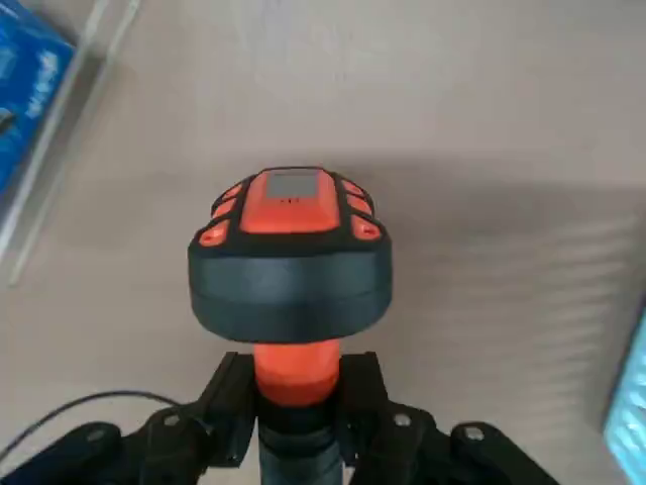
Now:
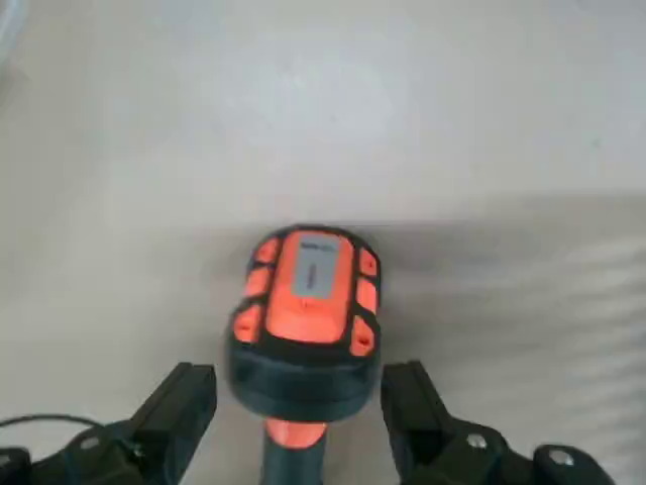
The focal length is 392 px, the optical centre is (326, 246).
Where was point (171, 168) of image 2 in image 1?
[244, 148]
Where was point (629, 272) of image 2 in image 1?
[600, 245]
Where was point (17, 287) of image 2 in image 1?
[122, 235]
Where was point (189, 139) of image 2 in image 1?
[260, 126]
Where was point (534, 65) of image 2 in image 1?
[544, 76]
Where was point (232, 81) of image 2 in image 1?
[297, 80]
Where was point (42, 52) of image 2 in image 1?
[145, 51]
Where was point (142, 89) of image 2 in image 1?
[224, 84]
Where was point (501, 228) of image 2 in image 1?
[502, 207]
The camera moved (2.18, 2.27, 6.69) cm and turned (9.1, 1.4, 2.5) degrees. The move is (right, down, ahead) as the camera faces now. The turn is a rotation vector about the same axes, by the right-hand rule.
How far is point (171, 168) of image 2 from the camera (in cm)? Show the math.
Same point in image 1: (244, 148)
Lens distortion: small
Without the rotation = (244, 148) rotated by (-9.1, -1.4, -2.5) degrees = (233, 216)
Parallax in x = 233 - 171 = 62 px
Pixels from centre = 233 - 326 = -93 px
Depth = (focal length * move right - pixels from centre * move ahead) / parallax = (392 * 2.18 - (-93) * 6.69) / 62 = (854.56 - (-622.17)) / 62 = 1476.73 / 62 = 23.8 cm
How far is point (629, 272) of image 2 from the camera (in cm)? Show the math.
Same point in image 1: (600, 245)
Lens distortion: small
Without the rotation = (600, 245) rotated by (-9.1, -1.4, -2.5) degrees = (590, 295)
Parallax in x = 590 - 629 = -39 px
Pixels from centre = 590 - 326 = 264 px
Depth = (focal length * move right - pixels from centre * move ahead) / parallax = (392 * 2.18 - 264 * 6.69) / (-39) = (854.56 - 1766.16) / (-39) = -911.6 / (-39) = 23.4 cm
